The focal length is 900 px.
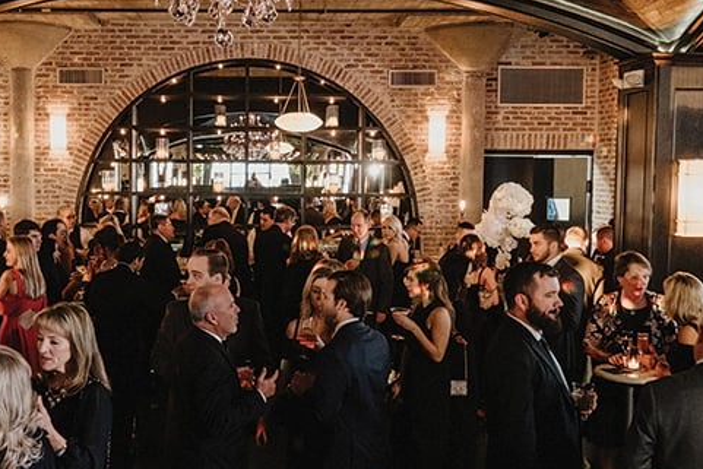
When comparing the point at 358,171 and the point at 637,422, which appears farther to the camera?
the point at 358,171

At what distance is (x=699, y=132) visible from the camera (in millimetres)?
7720

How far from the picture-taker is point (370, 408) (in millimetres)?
3703

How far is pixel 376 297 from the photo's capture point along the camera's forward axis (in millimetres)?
7611

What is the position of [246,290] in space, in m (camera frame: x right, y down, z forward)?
(-1.11, 0.58, 9.38)

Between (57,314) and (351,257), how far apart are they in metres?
5.34

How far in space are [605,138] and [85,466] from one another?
34.2 ft

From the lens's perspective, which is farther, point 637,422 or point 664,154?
point 664,154

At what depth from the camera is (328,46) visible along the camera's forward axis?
1204cm

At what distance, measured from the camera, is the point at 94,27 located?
11.6 metres

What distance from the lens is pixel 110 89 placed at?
1181 centimetres

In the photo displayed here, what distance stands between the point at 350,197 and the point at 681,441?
946 cm

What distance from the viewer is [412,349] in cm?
536

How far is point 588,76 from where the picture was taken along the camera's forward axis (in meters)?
12.4

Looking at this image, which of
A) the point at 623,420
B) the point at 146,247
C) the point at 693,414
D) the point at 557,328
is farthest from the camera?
the point at 146,247

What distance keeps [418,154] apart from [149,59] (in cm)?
384

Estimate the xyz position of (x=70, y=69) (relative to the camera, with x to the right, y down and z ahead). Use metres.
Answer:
(-3.77, -2.22, 11.70)

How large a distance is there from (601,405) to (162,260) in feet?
12.0

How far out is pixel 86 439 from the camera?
3.06 metres

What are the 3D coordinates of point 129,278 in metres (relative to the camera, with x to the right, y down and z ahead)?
(-1.49, 0.29, 5.88)

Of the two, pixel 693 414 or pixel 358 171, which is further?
pixel 358 171

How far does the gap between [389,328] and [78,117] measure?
7.05 meters

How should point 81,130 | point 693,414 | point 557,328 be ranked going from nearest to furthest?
point 693,414 < point 557,328 < point 81,130
